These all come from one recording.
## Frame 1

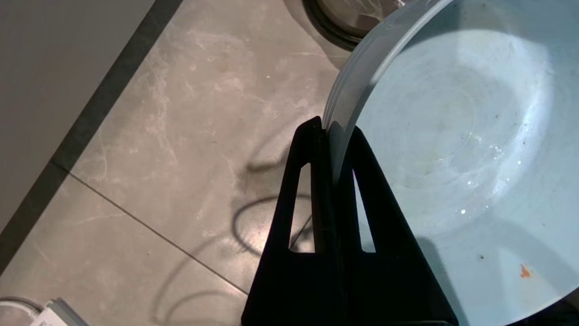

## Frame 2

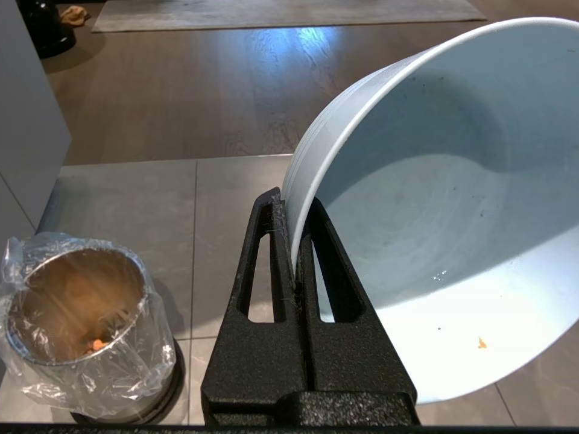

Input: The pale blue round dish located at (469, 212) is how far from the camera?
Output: About 21 centimeters.
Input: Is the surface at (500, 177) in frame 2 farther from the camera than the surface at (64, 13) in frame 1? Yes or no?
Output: No.
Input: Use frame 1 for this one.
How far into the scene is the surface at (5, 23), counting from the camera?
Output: About 37 centimeters.
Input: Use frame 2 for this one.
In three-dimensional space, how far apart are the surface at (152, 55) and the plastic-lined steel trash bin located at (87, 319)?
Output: About 136 centimeters.
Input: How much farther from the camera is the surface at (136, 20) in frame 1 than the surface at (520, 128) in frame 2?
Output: 36 centimeters.
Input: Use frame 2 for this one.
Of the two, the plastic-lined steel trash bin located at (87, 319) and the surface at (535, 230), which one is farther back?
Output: The plastic-lined steel trash bin located at (87, 319).
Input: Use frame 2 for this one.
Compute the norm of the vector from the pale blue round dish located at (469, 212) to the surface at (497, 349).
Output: About 7 centimeters.
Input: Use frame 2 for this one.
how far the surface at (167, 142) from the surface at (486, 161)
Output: About 120 centimeters.
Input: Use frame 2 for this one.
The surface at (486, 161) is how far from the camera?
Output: About 20 centimeters.
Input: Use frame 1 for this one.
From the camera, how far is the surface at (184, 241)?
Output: About 66 centimeters.
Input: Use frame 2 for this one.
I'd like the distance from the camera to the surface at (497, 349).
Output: About 19 centimeters.
